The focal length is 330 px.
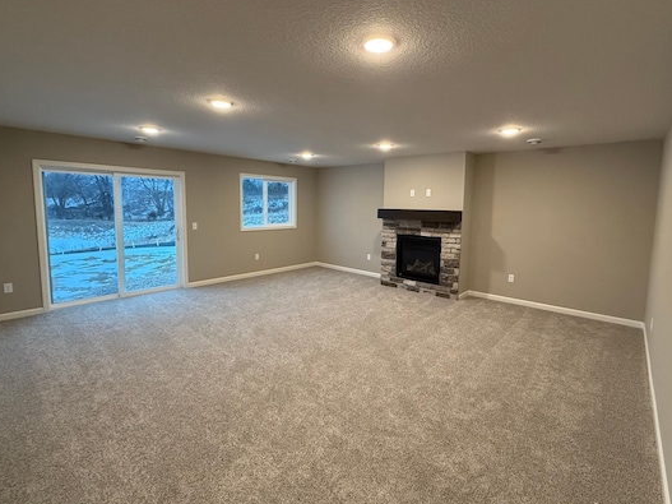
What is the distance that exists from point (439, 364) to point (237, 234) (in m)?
4.68

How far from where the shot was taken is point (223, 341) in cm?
373

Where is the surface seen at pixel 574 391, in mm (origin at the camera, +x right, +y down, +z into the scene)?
(1989, 1147, 2752)

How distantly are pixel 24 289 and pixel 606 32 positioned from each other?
20.6ft

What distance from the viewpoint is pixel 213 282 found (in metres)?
6.29

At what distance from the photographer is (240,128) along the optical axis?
3852 mm

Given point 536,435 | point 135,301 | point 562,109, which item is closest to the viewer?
point 536,435

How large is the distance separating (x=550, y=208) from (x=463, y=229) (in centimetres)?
122

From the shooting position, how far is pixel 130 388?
2844mm

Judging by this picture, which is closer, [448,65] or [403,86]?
[448,65]

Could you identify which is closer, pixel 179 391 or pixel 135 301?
pixel 179 391

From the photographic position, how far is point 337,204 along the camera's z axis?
746 cm

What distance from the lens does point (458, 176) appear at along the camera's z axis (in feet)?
16.7

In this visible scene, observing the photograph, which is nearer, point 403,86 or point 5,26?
point 5,26

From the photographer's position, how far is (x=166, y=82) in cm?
241

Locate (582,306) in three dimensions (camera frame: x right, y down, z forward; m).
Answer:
(3.42, 0.75, 4.52)

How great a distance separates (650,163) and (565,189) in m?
0.92

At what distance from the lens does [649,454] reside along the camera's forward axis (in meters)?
2.07

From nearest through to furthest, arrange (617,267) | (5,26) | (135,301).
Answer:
1. (5,26)
2. (617,267)
3. (135,301)

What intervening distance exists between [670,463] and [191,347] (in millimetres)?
3746

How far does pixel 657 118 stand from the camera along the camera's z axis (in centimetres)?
289

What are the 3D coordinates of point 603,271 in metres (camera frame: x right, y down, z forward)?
(3.56, 0.24, 4.30)

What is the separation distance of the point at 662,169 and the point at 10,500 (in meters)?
6.07
